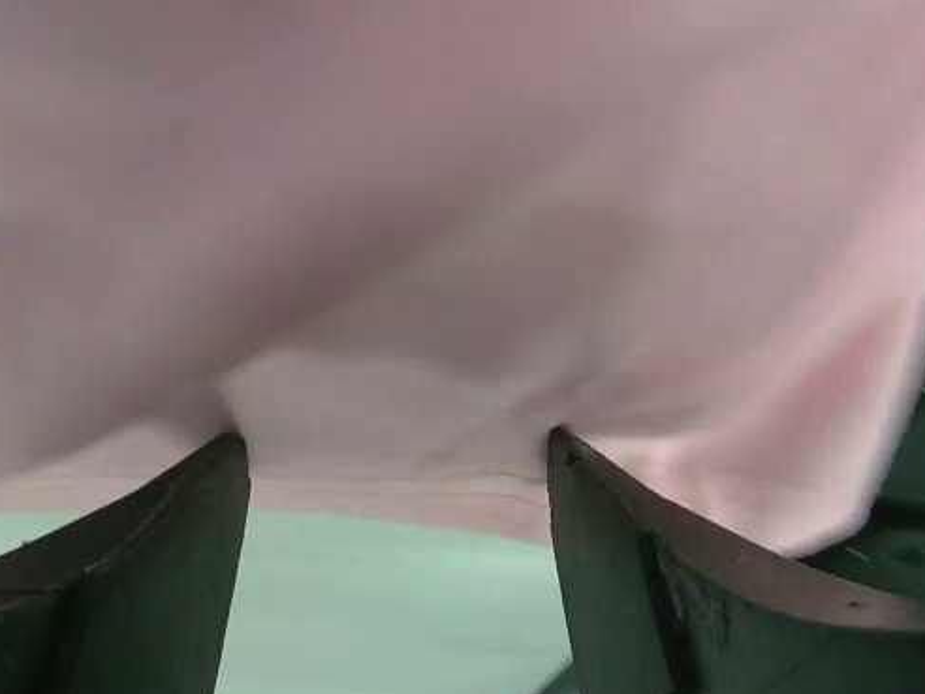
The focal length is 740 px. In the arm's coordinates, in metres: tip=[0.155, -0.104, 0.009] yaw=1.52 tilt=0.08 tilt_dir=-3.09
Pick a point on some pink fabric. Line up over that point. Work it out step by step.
Pink fabric: pixel (403, 189)
Spot straight below the gripper: (394, 445)
Offset right in the image ≈ 0.002 m
Offset up in the image ≈ 0.062 m
Image right, in the arm's axes = (cos(yaw), sin(yaw)) = (cos(1.52), sin(1.52)) = (0.051, 0.999)
Image up, in the arm's axes = (-sin(yaw), cos(yaw)) = (-0.999, 0.051)
Move = offset right · image right + offset up · image up = 0.002 · (0.051, 0.999) + 0.062 · (-0.999, 0.051) = (-0.062, 0.005) m
Target = tip + move = (0.155, -0.104) + (-0.062, 0.005) = (0.093, -0.099) m
Length of the move = √((-0.062)² + 0.005²) = 0.062 m
Lined up already (within 0.02 m)? 0.062 ≥ 0.02, so no
